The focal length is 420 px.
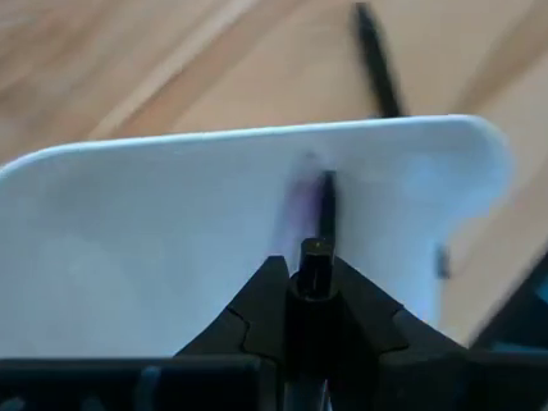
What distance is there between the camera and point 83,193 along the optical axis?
151mm

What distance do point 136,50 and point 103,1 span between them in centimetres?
1.8

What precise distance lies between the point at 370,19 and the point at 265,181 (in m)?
0.086

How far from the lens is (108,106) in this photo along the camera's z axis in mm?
148

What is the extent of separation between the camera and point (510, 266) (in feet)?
0.845

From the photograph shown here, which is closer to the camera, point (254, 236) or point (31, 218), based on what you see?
point (31, 218)

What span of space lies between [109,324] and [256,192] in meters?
0.081

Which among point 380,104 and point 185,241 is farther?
point 380,104

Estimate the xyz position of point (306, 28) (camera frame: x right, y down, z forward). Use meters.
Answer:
(0.013, -0.074, 0.173)

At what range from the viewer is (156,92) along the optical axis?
0.154 metres

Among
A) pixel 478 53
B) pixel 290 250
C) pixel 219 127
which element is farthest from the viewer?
pixel 478 53

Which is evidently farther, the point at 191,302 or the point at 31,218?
the point at 191,302

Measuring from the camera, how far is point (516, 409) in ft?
0.119

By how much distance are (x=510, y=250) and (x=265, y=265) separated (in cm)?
21.5

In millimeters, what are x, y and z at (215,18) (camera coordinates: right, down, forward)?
(-22, -71, 157)

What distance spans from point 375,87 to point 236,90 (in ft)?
0.218

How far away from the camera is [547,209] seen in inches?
10.29

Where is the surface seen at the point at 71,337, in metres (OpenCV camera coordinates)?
(-0.080, 0.052, 0.160)

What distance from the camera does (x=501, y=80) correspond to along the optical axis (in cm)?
22.3

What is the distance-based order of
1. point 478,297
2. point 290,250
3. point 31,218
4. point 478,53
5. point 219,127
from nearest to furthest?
point 31,218
point 219,127
point 290,250
point 478,53
point 478,297

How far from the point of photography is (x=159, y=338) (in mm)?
176

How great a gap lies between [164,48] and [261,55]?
39 mm

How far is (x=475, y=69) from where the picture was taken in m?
0.214
